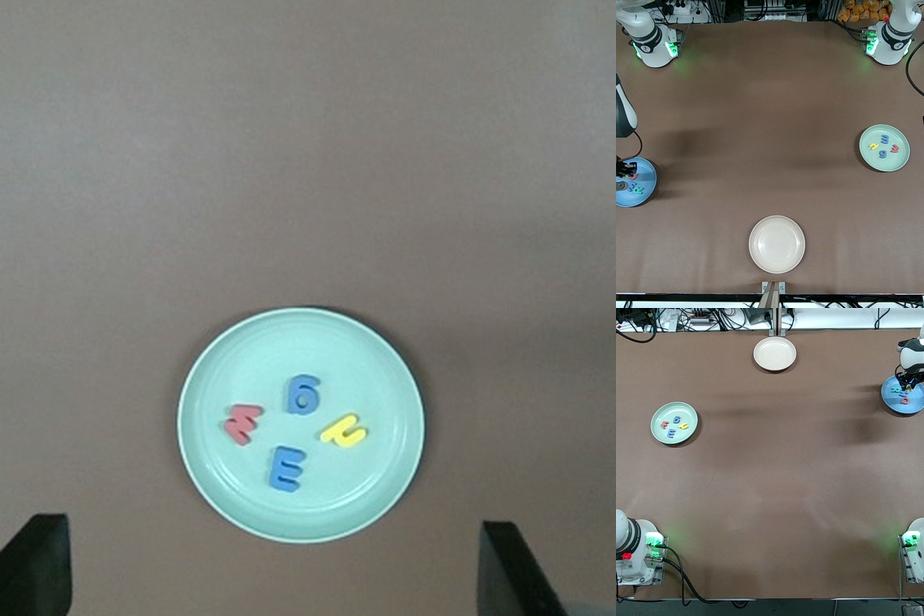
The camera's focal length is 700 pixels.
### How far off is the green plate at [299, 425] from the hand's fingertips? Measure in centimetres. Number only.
42.1

